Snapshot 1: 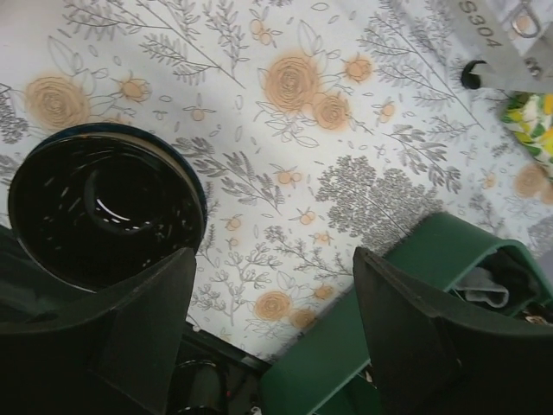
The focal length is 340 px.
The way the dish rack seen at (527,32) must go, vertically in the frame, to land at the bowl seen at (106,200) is down.
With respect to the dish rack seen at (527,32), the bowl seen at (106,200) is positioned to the left in the frame.
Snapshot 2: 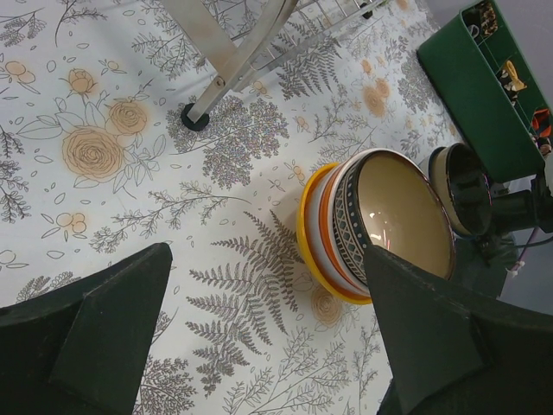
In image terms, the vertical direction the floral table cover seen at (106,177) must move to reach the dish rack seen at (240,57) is up.
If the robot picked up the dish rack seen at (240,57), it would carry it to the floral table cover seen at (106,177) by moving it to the left in the frame.
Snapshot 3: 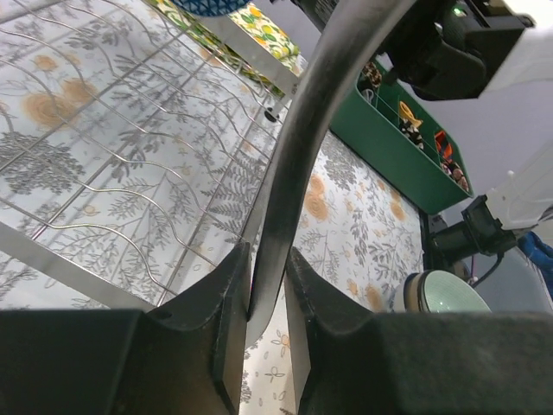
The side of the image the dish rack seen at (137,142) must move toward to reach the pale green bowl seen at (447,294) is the right.
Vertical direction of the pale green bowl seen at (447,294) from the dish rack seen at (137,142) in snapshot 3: down
